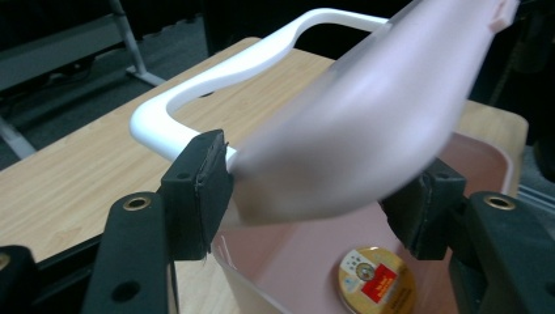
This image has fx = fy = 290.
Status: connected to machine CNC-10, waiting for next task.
What's the distance to the spot at 373,155 from the camera position (inches)? Just the number. 3.1
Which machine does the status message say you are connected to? CNC-10
Is the distance from the camera to the small round tin at 376,280 greater than the distance to the spot at 26,105? Nope.
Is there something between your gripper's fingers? Yes, there is.
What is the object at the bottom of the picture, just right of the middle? It is a round, yellowish container with a red label.
Please report the distance between the lens and the spot at 22,212. In inches, please. Just the number. 14.0
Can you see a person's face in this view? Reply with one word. No
